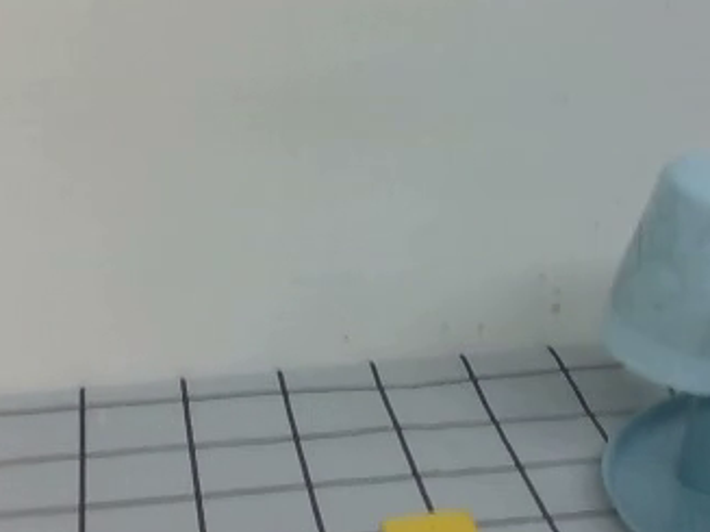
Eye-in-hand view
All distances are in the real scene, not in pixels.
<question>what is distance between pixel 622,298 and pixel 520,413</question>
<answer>10 centimetres</answer>
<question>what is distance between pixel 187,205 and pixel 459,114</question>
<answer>13 centimetres</answer>
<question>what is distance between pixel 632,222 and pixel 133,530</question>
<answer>28 centimetres</answer>
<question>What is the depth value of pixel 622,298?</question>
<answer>52 centimetres</answer>
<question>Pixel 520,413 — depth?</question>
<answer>59 centimetres</answer>
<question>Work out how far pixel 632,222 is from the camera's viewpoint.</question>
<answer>63 centimetres</answer>
